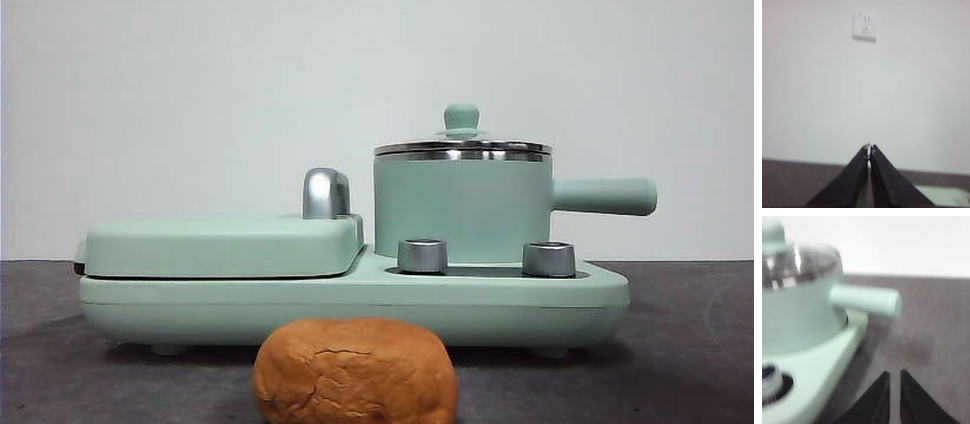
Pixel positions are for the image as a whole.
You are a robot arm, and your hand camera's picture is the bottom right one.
[request] how far in front of the tool tip is the steamer at pixel <777, 315>, along the approach
In cm, please. No need to be exact.
[reply] 16 centimeters from the fingertips.
[request] How far the fingers are from the lid at pixel <775, 264>? In cm, please. No need to be exact.
[reply] Estimated at 24 centimeters.
[request] The steamer at pixel <777, 315> left of the gripper?
[reply] Yes.
